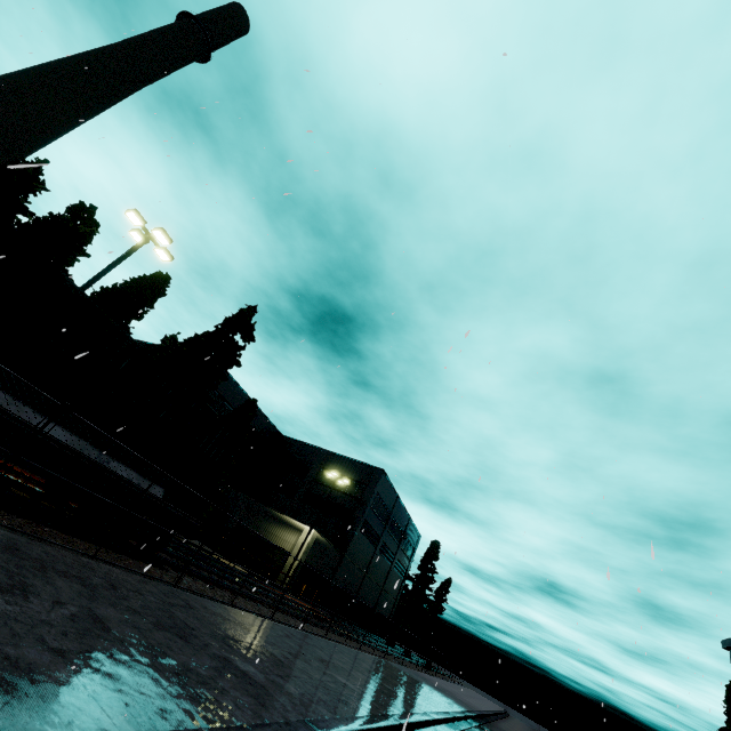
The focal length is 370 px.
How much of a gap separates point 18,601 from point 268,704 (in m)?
3.51

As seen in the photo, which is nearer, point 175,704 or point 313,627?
point 175,704

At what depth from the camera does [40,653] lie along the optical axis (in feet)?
10.9

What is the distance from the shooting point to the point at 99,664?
146 inches

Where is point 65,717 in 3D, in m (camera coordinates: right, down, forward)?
(-2.24, 2.63, 2.72)

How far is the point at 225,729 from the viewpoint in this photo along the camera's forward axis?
380 centimetres

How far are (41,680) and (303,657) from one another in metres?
8.43

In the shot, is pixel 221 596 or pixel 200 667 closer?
pixel 200 667

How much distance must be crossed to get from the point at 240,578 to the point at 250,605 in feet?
23.9

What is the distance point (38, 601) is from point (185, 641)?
2396mm

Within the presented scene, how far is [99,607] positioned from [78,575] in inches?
47.7

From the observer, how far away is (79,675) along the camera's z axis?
3328 millimetres

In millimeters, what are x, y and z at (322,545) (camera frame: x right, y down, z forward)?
(-4010, 16842, 34219)

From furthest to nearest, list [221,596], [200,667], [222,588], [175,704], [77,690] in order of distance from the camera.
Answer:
[222,588], [221,596], [200,667], [175,704], [77,690]

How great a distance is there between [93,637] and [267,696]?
2796 mm

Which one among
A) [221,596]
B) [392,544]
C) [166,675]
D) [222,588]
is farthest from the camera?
[392,544]

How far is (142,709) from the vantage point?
3.36m

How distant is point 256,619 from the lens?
1109cm

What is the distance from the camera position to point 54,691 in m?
2.93

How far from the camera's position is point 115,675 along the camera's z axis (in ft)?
12.0

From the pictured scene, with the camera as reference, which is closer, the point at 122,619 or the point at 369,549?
the point at 122,619

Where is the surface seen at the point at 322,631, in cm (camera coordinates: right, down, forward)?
(-210, 1304, 1795)

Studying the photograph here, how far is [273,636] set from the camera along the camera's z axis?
10.0 metres
